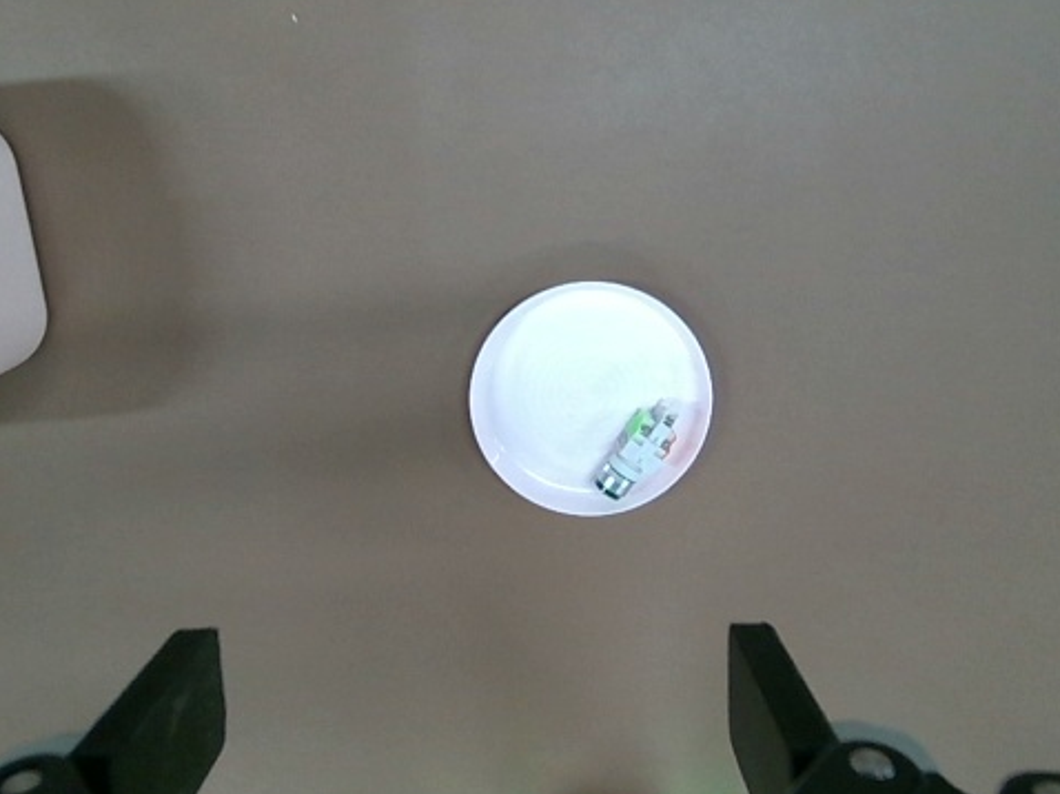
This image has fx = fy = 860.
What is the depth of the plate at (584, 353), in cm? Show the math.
Physical span ≈ 18.3 cm
Edge pixels: (471, 399), (710, 399)
Span in pixels = 710 - 471 = 239 px
Distance from the camera = focal length · physical span / span in pixels = 860 · 18.3 / 239 = 65.8 cm
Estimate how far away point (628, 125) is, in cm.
63.0
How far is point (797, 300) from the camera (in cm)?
65.3
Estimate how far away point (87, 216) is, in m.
0.652
